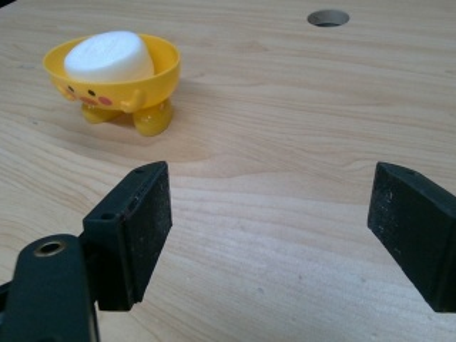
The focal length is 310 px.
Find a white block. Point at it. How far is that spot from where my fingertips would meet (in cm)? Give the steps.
Where the fingertips would meet: pixel (269, 188), depth: about 11.2 cm
White block: pixel (110, 59), depth: about 22.9 cm
Ahead = object depth - fingertip depth = 22.9 - 11.2 = 11.7 cm
Right of the fingertips: about -10.9 cm
Down from the fingertips: about -9.0 cm
Straight-line distance = sqrt(ahead^2 + right^2 + down^2) = sqrt(11.7^2 + (-10.9)^2 + (-9.0)^2) = 18.3 cm
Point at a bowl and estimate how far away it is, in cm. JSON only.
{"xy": [114, 79], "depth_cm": 22.8}
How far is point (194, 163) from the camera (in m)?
0.235
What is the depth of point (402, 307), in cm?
15.5
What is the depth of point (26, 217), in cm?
21.9
